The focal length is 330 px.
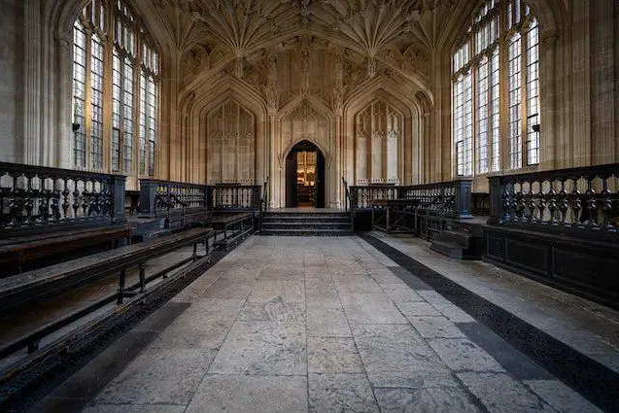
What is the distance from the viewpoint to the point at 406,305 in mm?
3537

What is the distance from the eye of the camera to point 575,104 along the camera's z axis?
302 inches

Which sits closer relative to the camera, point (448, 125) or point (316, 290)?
point (316, 290)

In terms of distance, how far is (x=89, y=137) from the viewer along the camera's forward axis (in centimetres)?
999

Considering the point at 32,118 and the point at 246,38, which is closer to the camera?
the point at 32,118

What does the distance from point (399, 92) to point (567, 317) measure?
14.8 meters

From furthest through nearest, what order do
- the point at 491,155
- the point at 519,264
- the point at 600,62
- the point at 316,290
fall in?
the point at 491,155 → the point at 600,62 → the point at 519,264 → the point at 316,290

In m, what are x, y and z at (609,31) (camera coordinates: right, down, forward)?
(6.36, -3.71, 7.04)

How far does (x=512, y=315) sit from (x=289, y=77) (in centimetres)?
1602

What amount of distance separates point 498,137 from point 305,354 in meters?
11.3

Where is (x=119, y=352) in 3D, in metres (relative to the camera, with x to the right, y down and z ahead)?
(-1.39, 1.07, 2.43)

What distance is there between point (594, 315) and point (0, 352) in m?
4.84

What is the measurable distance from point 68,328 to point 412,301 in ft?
11.1

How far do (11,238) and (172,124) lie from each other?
1191cm

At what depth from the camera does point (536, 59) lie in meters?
9.27

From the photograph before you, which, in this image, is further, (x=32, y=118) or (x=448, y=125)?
(x=448, y=125)

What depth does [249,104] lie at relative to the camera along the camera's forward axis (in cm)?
1696

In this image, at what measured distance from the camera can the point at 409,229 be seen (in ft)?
34.8

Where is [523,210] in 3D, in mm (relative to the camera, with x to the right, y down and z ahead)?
(3548, 64, 5509)

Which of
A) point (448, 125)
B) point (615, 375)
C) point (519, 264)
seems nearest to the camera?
point (615, 375)

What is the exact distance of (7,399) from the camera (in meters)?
1.82

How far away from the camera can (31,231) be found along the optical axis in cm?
442

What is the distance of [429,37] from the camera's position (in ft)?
47.8
